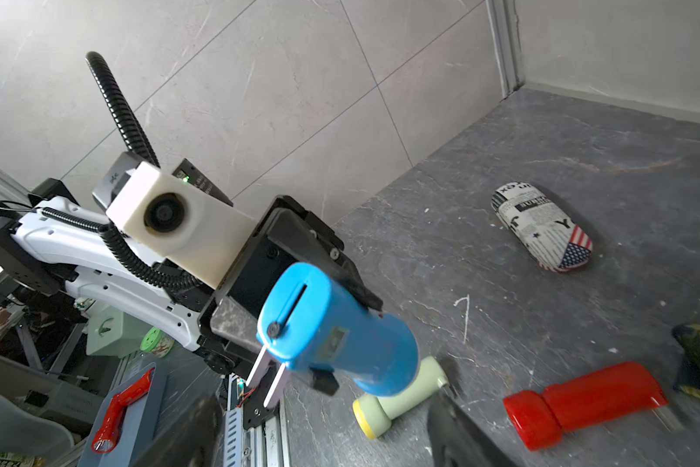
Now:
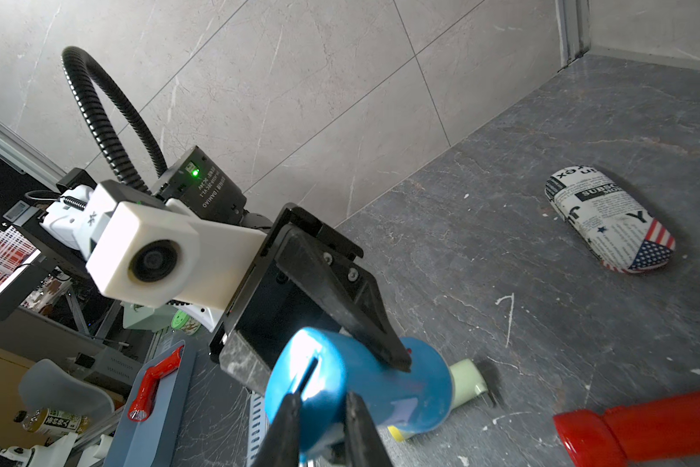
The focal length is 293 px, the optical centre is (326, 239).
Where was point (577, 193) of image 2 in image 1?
[516, 205]
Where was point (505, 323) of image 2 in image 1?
[462, 322]
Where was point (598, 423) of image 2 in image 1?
[537, 400]
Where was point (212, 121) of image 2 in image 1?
[186, 142]
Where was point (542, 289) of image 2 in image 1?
[492, 289]
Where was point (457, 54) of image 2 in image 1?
[414, 84]
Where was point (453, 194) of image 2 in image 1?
[415, 209]
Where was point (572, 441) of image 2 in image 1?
[518, 418]
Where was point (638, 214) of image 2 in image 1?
[564, 221]
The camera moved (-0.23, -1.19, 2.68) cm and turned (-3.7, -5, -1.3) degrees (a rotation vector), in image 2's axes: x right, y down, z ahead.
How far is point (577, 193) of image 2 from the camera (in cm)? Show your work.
In image 1: (516, 205)
Lens distortion: small
With the camera's turn undone = (516, 205) rotated by (3.7, 5, 1.3) degrees = (558, 188)
Shift in x = 558 - 577 = -19 px
Pixels from centre = 558 - 326 = 232 px
Depth = (focal length * move right - pixels from centre * move ahead) / shift = (293 * (-0.23) - 232 * 2.68) / (-19) = (-67.39 - 621.76) / (-19) = -689.15 / (-19) = 36.3 cm
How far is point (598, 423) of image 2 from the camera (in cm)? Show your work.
In image 1: (537, 400)
Lens distortion: small, but non-square pixels can throw off triangulation
Depth by eye: about 24.4 cm
